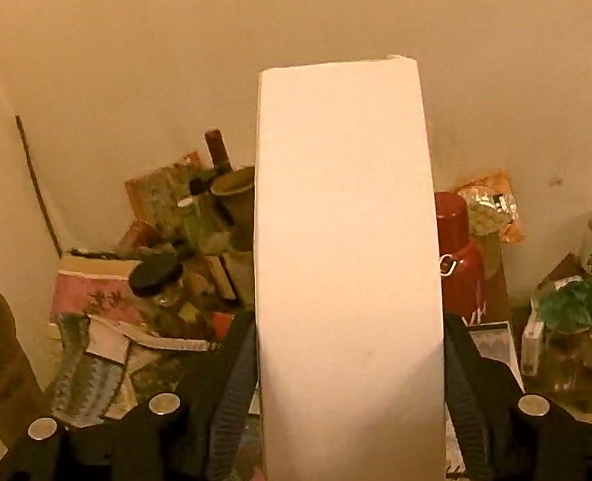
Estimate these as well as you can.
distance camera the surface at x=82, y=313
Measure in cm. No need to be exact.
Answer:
67 centimeters.
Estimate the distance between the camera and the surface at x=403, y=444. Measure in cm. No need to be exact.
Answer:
10 centimeters.
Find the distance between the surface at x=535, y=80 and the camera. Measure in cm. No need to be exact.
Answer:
60 centimeters.
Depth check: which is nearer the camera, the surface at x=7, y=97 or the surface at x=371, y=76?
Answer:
The surface at x=371, y=76.
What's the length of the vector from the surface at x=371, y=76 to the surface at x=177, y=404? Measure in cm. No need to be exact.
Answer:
10 centimeters.
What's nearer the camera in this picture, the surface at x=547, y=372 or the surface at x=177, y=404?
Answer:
The surface at x=177, y=404.
